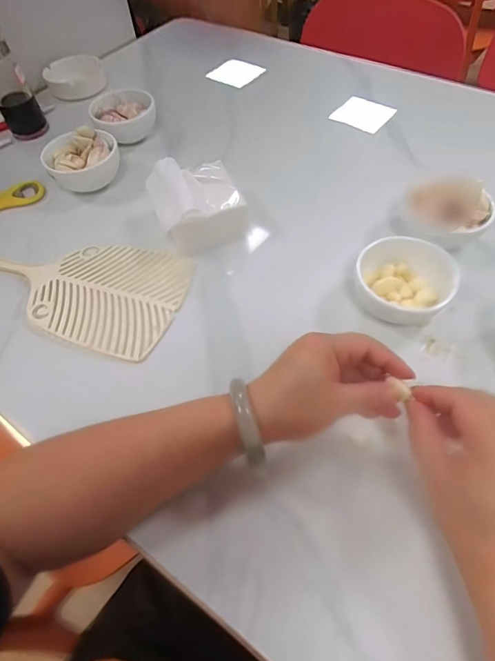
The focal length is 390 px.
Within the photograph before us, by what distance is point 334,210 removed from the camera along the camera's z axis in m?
0.513

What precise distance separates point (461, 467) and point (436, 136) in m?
0.504

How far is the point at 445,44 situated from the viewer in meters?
0.729

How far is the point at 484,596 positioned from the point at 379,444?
12.3cm

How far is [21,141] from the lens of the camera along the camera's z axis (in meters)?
0.643

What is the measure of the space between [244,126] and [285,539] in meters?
0.574

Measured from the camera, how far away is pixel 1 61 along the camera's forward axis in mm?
558

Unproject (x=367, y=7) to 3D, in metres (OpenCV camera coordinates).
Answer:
(0.240, -0.644, 0.782)

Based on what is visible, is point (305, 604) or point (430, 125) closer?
point (305, 604)

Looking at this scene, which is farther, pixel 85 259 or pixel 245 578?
pixel 85 259

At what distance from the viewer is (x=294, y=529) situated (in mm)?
289

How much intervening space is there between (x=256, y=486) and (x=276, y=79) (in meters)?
0.640

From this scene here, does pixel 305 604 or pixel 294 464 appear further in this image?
pixel 294 464

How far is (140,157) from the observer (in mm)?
576

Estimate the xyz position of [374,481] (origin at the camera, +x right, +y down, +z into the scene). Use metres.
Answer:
(0.101, 0.120, 0.312)

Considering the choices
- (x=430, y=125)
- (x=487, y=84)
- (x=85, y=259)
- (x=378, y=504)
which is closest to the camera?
(x=378, y=504)

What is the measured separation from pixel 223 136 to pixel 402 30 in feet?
1.546

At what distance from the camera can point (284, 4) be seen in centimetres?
216.1

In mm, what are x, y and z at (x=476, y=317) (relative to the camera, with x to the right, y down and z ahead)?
(229, -13, 391)

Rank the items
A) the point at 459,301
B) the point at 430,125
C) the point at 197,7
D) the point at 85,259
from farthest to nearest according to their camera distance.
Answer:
the point at 197,7 > the point at 430,125 > the point at 85,259 > the point at 459,301

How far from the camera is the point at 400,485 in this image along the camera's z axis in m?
0.309

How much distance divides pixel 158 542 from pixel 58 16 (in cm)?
85.5

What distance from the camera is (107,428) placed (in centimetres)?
28.6
